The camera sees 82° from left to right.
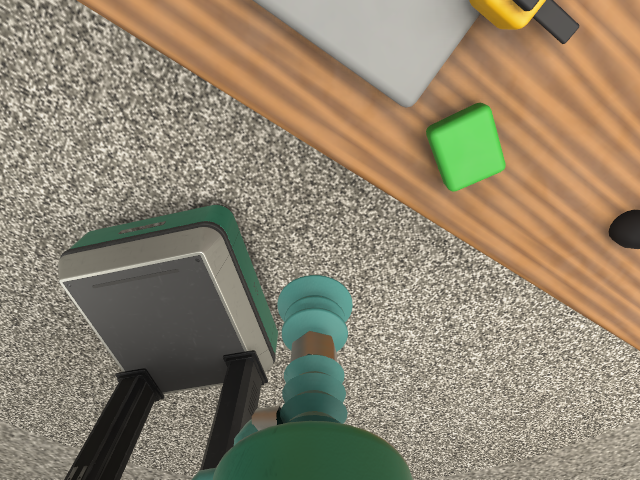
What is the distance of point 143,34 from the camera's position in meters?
0.28

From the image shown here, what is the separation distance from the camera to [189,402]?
1603mm

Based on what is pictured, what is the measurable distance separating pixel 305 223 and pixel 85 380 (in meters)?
1.18

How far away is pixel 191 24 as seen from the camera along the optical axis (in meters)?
0.27

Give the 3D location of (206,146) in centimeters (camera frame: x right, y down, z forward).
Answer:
(-32.0, -26.4, 104.3)

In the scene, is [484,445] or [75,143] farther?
[484,445]

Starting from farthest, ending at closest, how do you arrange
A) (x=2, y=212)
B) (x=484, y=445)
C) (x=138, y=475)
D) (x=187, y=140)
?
(x=138, y=475)
(x=484, y=445)
(x=2, y=212)
(x=187, y=140)

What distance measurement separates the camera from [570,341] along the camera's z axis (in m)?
1.42

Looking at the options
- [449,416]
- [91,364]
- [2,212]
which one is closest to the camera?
[2,212]

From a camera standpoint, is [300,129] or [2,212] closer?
[300,129]

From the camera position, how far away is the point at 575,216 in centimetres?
35.2

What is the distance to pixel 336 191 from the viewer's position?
1.11 meters

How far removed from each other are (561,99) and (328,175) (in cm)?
80.9

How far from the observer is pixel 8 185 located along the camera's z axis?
110.1 centimetres

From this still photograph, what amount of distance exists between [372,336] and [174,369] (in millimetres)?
703

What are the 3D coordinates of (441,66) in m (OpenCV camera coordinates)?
(0.089, -0.127, 0.270)

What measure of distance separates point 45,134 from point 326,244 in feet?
2.82

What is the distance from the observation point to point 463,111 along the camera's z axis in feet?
0.96

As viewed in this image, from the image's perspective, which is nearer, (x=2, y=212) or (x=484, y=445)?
(x=2, y=212)

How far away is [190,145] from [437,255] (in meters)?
0.84

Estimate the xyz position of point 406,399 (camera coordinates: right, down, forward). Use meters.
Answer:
(0.373, 0.688, 1.595)

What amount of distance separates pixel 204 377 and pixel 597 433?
1806 millimetres

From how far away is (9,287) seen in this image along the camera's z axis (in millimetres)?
1291
